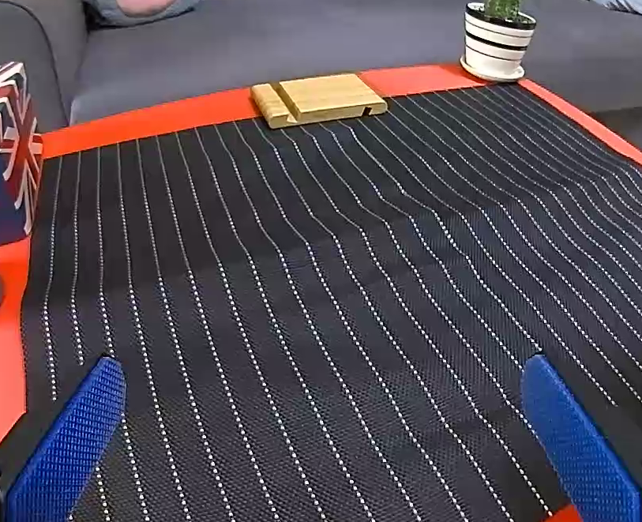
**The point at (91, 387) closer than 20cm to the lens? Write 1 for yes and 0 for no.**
1

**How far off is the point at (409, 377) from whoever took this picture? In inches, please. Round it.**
The estimated depth of the point at (409, 377) from the camera is 11in.

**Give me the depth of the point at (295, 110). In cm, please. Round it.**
The point at (295, 110) appears at a camera distance of 47cm.

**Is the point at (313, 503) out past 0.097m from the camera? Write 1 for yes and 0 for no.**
1

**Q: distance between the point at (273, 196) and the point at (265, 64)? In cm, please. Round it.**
Measured in 3D, the distance from the point at (273, 196) to the point at (265, 64) is 39cm.

